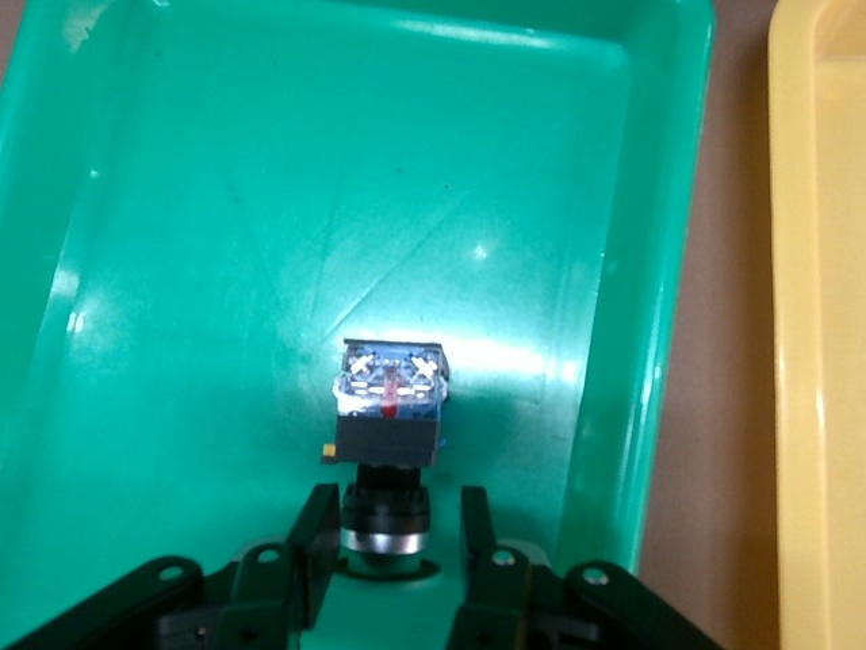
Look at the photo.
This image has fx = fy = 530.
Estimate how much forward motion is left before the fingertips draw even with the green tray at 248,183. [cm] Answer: 5.9 cm
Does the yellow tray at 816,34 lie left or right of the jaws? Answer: right
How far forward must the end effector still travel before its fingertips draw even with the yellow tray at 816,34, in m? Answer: 0.038 m
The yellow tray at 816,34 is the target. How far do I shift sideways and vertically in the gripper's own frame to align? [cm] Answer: right: 14.6 cm, then up: 16.0 cm
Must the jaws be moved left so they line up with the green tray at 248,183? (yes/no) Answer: yes
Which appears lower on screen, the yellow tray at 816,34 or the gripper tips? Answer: the gripper tips
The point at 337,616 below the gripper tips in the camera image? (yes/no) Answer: yes
